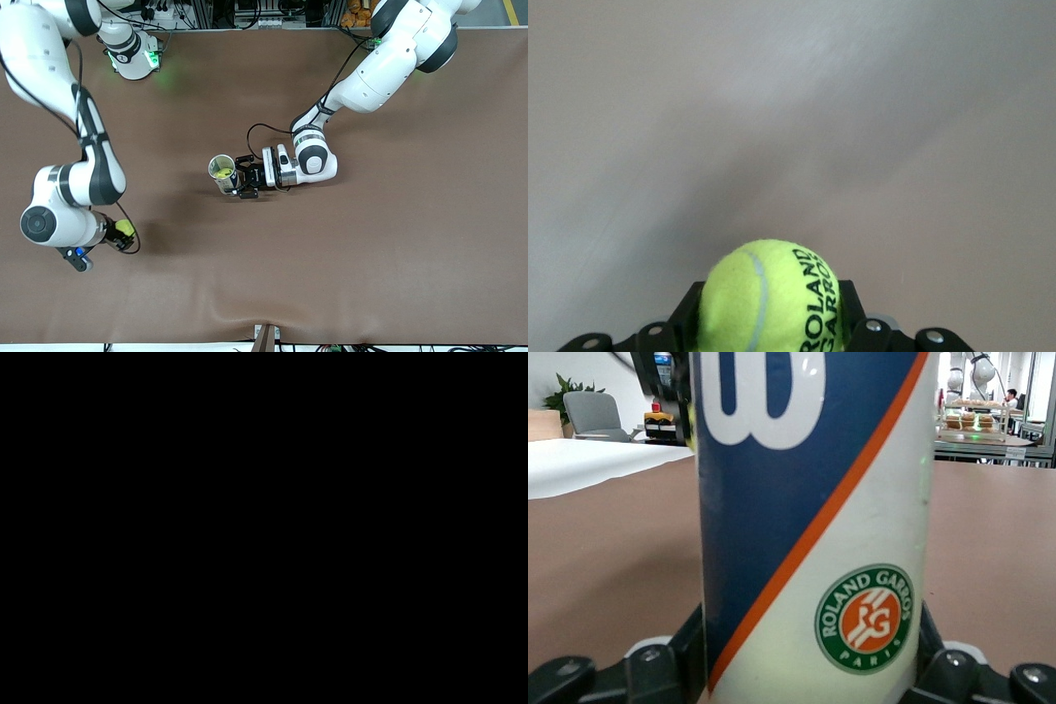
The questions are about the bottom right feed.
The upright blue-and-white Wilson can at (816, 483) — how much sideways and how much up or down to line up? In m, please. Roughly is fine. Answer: 0.01 m to the right, 0.07 m up.
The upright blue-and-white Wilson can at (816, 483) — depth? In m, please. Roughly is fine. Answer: 0.09 m.
